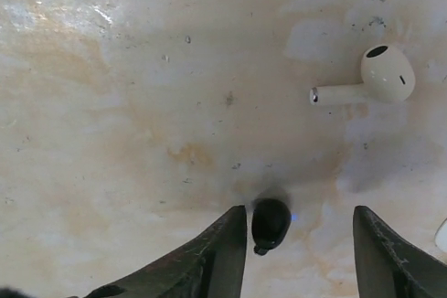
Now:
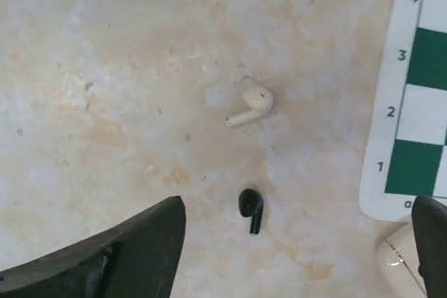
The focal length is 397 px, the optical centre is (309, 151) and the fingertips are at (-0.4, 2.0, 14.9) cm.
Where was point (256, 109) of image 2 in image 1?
[372, 88]
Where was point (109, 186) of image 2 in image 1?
[60, 145]
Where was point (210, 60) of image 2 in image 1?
out of view
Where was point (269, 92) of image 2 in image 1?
[411, 70]
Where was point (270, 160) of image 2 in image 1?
[351, 162]
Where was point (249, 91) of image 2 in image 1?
[377, 58]
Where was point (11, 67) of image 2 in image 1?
out of view
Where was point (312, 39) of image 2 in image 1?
out of view
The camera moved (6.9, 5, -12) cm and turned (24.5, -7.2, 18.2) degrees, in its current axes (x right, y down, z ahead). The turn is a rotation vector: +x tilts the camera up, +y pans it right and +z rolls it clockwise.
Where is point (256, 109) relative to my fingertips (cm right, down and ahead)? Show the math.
Match in image 1: (372, 88)
Lens distortion: small
With the camera's turn undone = (372, 88) rotated by (-24.5, 7.2, -18.2) degrees = (429, 233)
Parallax in x = 429 - 256 = 173 px
Pixels from centre = 429 - 309 = 120 px
Depth = (focal length * move right - pixels from centre * move ahead) / parallax = (397 * 6.9 - 120 * (-12)) / 173 = (2739.3 - (-1440)) / 173 = 4179.3 / 173 = 24.2 cm
Right of the camera = (x - centre x) * depth / focal length = (256 - 309) * 24.2 / 397 = -3.2 cm
Down from the camera = (y - centre y) * depth / focal length = (109 - 151) * 24.2 / 397 = -2.6 cm
From the fingertips = (right, down, depth) - fingertips = (-3.2, -2.6, 24.2) - (-0.4, 2.0, 14.9) = (-2.8, -4.6, 9.3) cm
Between the fingers? no
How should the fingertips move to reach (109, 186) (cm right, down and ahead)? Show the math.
Match in image 1: (60, 145)
Lens distortion: small
With the camera's turn undone = (60, 145) rotated by (-24.5, 7.2, -18.2) degrees = (136, 395)
Parallax in y = 395 - 186 = 209 px
Pixels from centre = 395 - 151 = 244 px
Depth = (focal length * move down - pixels from centre * move ahead) / parallax = (397 * 5 - 244 * (-12)) / 209 = (1985 - (-2928)) / 209 = 4913 / 209 = 23.5 cm
Right of the camera = (x - centre x) * depth / focal length = (109 - 309) * 23.5 / 397 = -11.8 cm
Down from the camera = (y - centre y) * depth / focal length = (186 - 151) * 23.5 / 397 = 2.1 cm
From the fingertips = (right, down, depth) - fingertips = (-11.8, 2.1, 23.5) - (-0.4, 2.0, 14.9) = (-11.4, 0.1, 8.6) cm
Between the fingers? no
